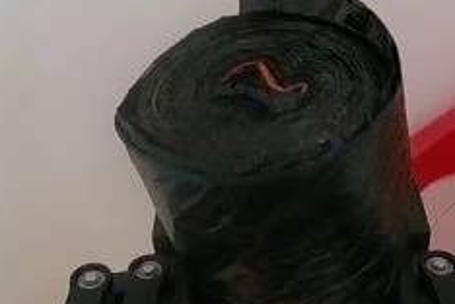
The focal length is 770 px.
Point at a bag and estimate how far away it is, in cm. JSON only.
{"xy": [269, 170], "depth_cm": 13.4}
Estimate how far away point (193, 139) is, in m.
0.141
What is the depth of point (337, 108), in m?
0.140
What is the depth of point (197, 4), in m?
0.350
